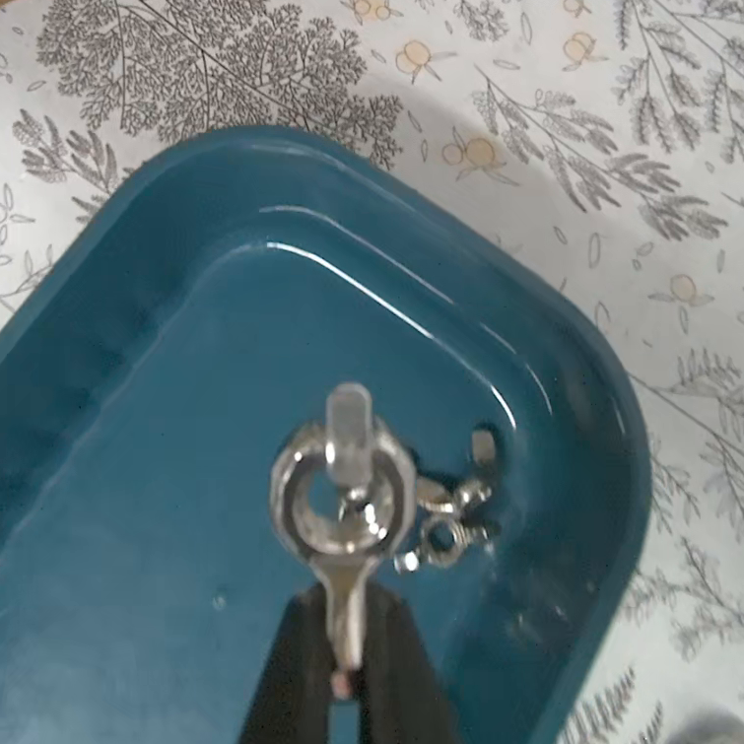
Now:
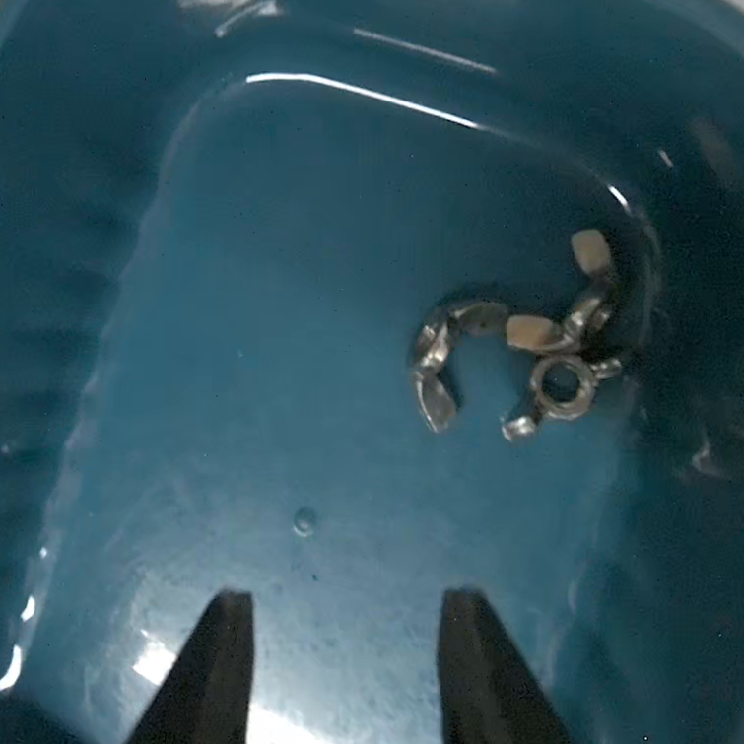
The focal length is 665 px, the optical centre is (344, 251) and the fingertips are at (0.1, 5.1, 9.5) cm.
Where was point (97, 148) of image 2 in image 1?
[159, 266]
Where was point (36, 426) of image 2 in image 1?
[33, 461]
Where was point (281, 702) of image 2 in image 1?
out of view
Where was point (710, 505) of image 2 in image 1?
[523, 658]
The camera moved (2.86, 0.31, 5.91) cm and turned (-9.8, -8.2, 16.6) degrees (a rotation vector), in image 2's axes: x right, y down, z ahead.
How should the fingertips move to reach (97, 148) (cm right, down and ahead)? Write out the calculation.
Same point in image 1: (159, 266)
Lens distortion: small
Without the rotation = (159, 266) rotated by (9.8, 8.2, -16.6) degrees = (252, 192)
Shift in x = 252 - 97 = 155 px
Pixels from centre = 252 - 344 = -92 px
Depth = (focal length × move right - pixels from centre × move ahead) / shift = (665 × 2.86 - (-92) × 5.91) / 155 = (1901.9 - (-543.72)) / 155 = 2445.62 / 155 = 15.8 cm
Right of the camera = (x - centre x) × depth / focal length = (97 - 344) × 15.8 / 665 = -5.9 cm
Down from the camera = (y - centre y) × depth / focal length = (148 - 251) × 15.8 / 665 = -2.4 cm
Offset = (right, down, depth) - fingertips = (-5.9, -2.4, 15.8) - (0.1, 5.1, 9.5) = (-6.0, -7.5, 6.3) cm
Would closing now pinch that exact spot? no
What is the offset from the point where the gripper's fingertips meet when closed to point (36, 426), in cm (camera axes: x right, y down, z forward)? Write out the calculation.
Same point in image 1: (33, 461)
Lens distortion: small
Without the rotation = (33, 461) rotated by (9.8, 8.2, -16.6) degrees = (202, 395)
Shift in x = 202 - 36 = 166 px
Pixels from centre = 202 - 344 = -142 px
Depth = (focal length × move right - pixels from centre × move ahead) / shift = (665 × 2.86 - (-142) × 5.91) / 166 = (1901.9 - (-839.22)) / 166 = 2741.12 / 166 = 16.5 cm
Right of the camera ≈ -7.6 cm
Down from the camera ≈ 4.0 cm
Offset = (right, down, depth) - fingertips = (-7.6, 4.0, 16.5) - (0.1, 5.1, 9.5) = (-7.7, -1.1, 7.0) cm
Would closing now pinch that exact spot? no
